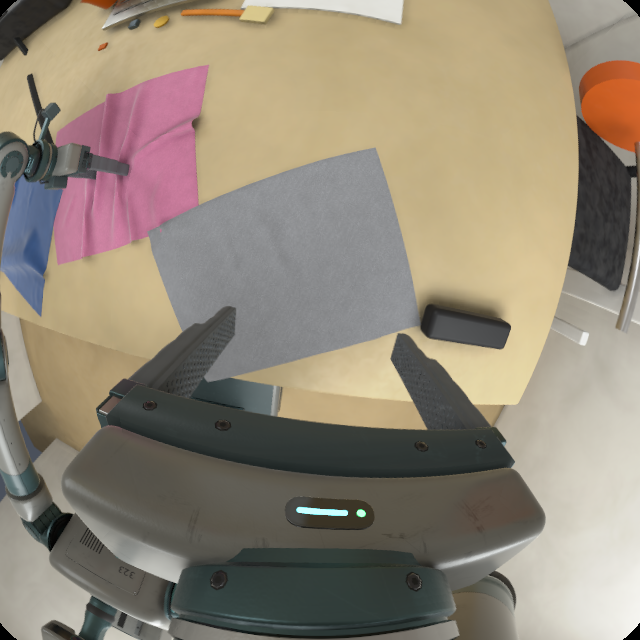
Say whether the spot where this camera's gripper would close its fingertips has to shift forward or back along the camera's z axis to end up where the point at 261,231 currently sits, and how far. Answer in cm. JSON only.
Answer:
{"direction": "forward", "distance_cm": 22.2}

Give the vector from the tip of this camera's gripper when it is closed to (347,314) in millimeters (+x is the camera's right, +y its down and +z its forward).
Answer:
(53, -21, 274)

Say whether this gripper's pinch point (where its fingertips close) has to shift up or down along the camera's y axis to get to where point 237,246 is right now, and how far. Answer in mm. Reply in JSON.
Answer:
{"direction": "up", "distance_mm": 141}

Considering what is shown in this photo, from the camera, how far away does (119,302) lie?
0.470 meters

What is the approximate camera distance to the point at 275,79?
0.339 m

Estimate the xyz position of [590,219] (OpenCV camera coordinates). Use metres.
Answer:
(0.856, -0.318, 0.481)

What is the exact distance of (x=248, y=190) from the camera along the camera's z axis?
16.07 inches

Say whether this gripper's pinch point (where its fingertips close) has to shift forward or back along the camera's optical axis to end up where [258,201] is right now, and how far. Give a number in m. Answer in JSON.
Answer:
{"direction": "forward", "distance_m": 0.208}

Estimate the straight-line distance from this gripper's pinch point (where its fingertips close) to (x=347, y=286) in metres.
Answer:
0.272

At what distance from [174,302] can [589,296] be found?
4.812ft

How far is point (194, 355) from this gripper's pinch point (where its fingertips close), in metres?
0.103

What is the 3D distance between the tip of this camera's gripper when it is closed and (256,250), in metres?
0.291

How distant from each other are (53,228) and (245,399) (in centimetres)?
96.2

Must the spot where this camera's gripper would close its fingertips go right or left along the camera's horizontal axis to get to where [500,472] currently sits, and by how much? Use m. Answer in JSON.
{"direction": "right", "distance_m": 0.058}

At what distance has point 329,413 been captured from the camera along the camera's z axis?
142.1 cm

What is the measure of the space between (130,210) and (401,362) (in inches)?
21.51

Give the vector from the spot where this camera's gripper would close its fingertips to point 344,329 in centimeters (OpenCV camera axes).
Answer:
(4.9, 0.6, 28.4)

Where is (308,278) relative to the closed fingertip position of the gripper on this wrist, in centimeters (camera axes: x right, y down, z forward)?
(-1.7, -8.4, 25.2)

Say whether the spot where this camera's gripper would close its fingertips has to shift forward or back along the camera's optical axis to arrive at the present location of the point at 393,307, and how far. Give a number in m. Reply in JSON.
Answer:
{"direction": "forward", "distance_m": 0.271}

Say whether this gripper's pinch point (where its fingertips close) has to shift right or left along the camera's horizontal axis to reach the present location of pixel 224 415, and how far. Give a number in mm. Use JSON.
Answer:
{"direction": "left", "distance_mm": 25}
